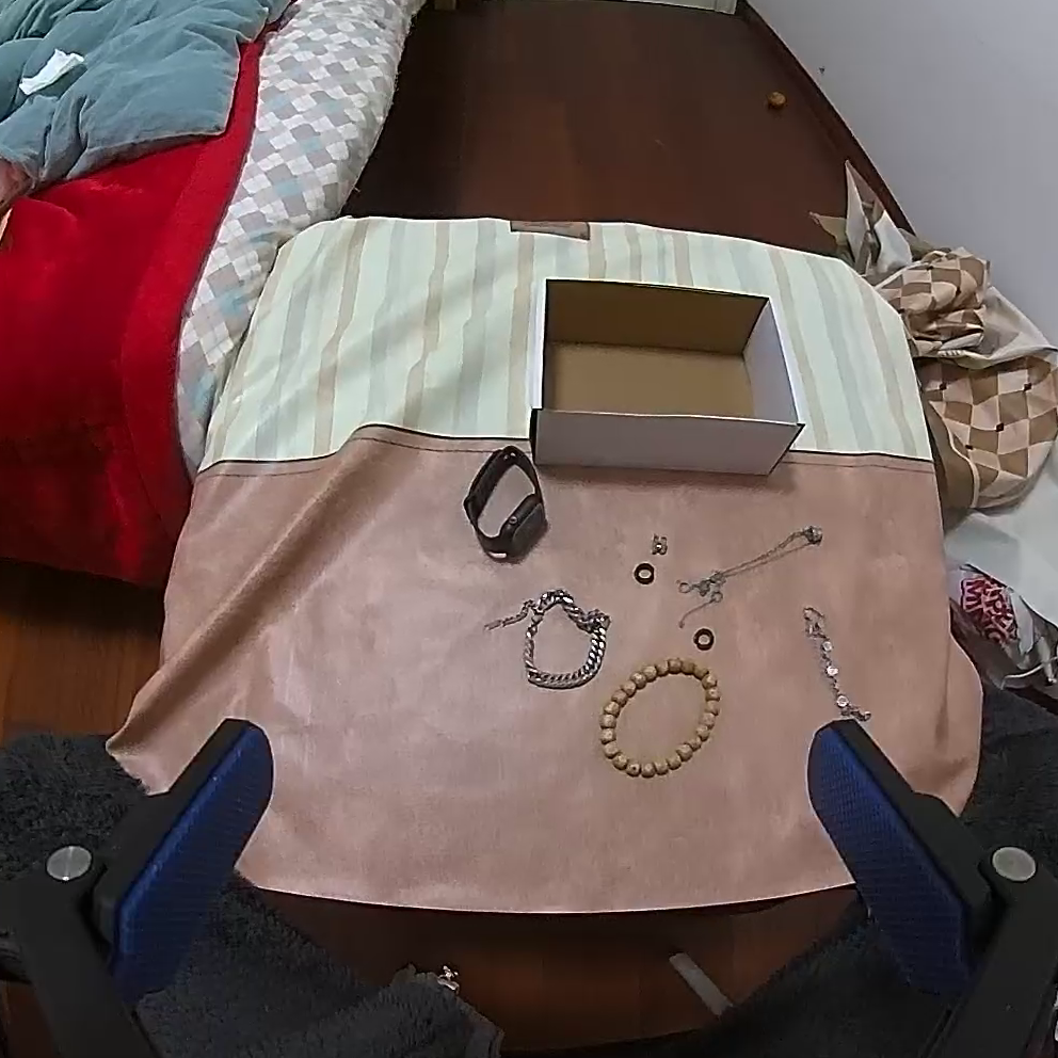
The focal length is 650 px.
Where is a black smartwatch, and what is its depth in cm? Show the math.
Location: (528, 524)
Opposite edges: (486, 460), (526, 552)
Size in the image = √((526 - 486)² + (552 - 460)²) = 100 px
Actual size ≈ 7.1 cm
Depth = focal length × actual size / size in the image = 650 × 7.1 / 100 = 46.1 cm
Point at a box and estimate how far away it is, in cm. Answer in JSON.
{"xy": [640, 374], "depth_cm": 50.0}
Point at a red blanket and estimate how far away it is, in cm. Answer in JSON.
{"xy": [0, 407], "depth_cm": 45.0}
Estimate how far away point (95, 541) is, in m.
0.60
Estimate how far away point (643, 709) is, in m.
0.40
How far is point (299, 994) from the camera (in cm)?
27.6
